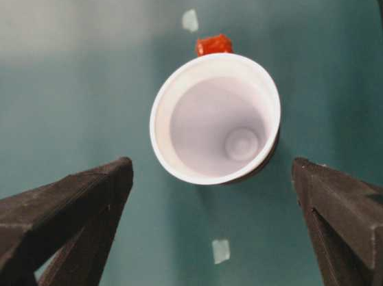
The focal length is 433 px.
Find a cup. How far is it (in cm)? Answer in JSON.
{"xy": [215, 118], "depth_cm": 29.9}
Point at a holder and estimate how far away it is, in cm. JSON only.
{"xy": [214, 45], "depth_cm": 26.8}
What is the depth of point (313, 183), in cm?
10.2
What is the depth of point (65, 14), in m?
0.338
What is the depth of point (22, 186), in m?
0.330
